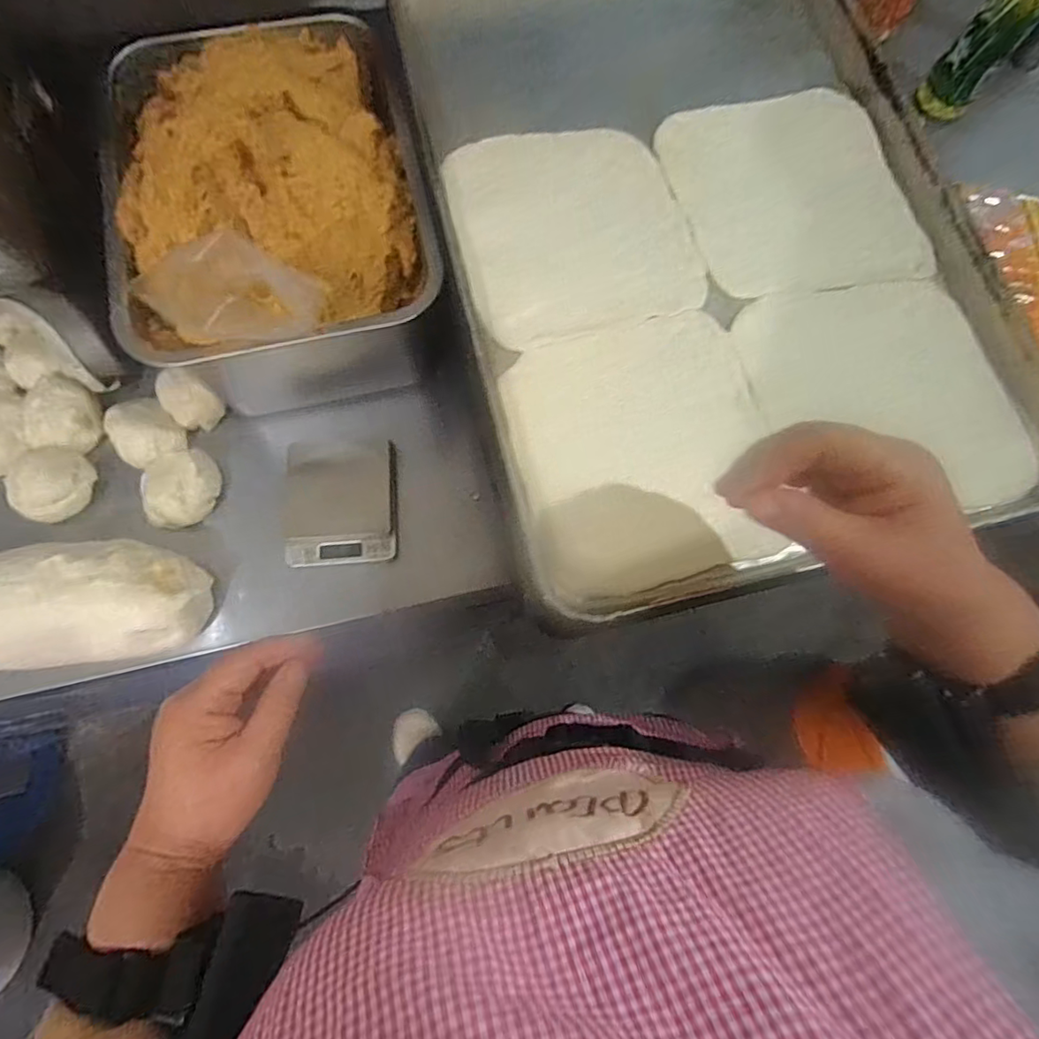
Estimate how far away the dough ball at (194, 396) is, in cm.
54.8
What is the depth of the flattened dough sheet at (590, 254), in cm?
44.3
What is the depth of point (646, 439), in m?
0.391
